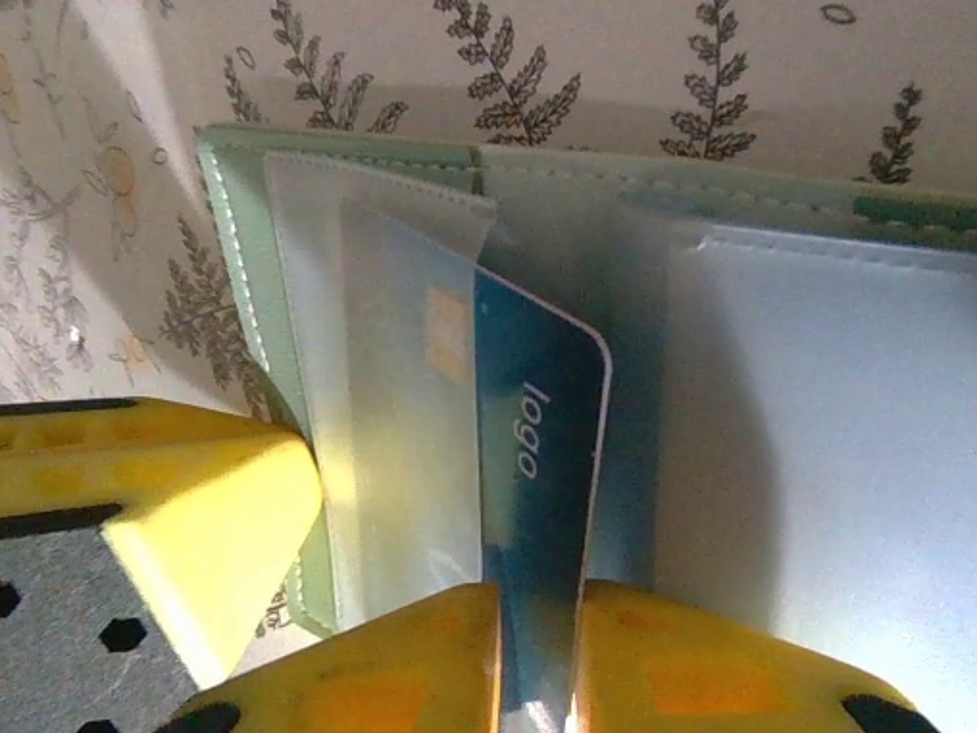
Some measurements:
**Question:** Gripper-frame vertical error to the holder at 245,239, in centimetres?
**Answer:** Up: 3.4 centimetres

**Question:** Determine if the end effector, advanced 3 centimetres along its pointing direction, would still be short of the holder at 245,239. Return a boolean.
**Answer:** True

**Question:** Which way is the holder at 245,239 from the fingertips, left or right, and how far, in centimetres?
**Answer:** Left: 4.7 centimetres

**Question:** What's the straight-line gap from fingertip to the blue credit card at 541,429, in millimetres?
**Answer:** 26 millimetres

